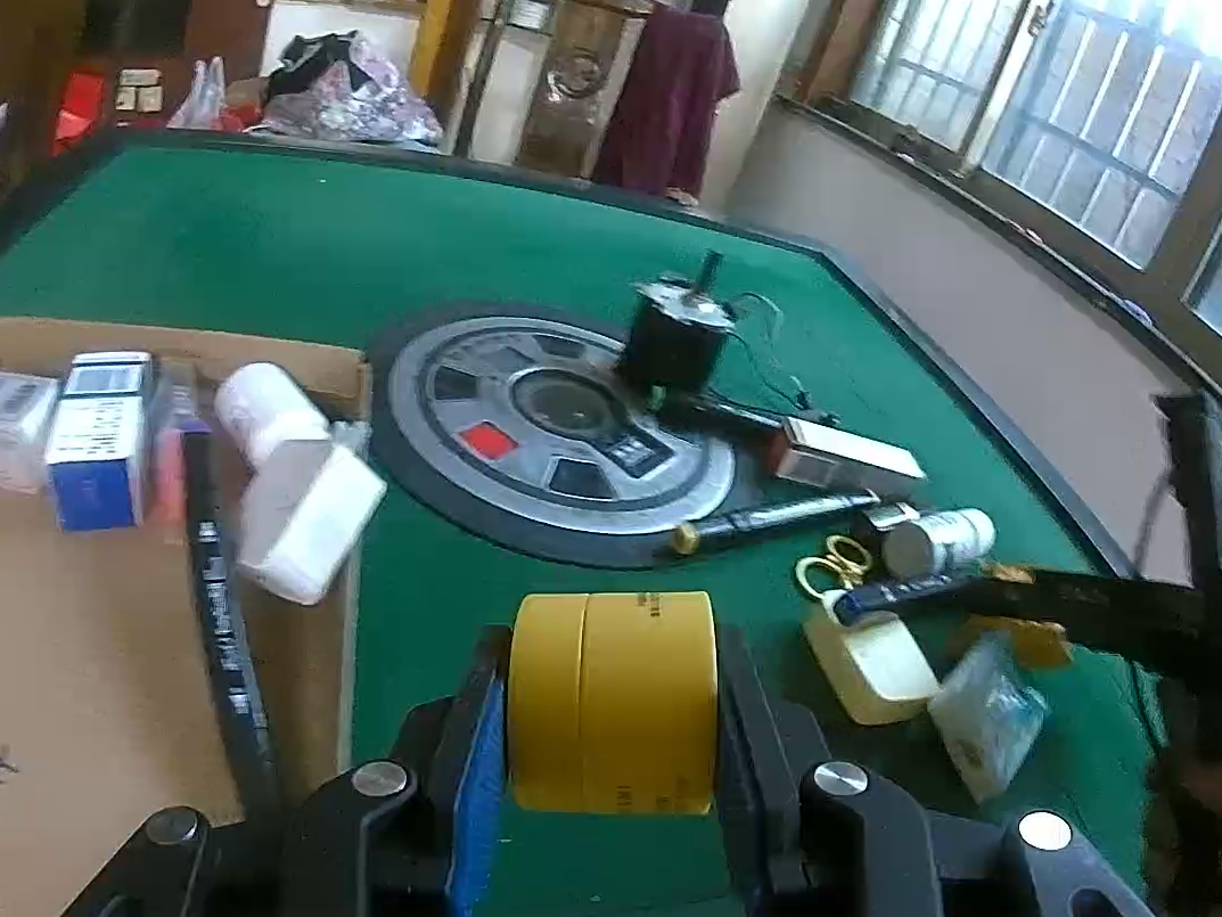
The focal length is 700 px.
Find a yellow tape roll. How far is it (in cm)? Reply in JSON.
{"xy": [613, 702], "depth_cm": 9.7}
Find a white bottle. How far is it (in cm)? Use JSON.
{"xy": [270, 411], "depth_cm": 24.9}
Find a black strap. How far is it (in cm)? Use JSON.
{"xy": [222, 612], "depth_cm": 17.8}
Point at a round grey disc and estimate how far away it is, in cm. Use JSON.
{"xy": [564, 428], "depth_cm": 35.6}
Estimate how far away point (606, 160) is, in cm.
125.9
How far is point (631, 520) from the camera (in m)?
0.317
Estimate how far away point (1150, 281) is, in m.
0.980
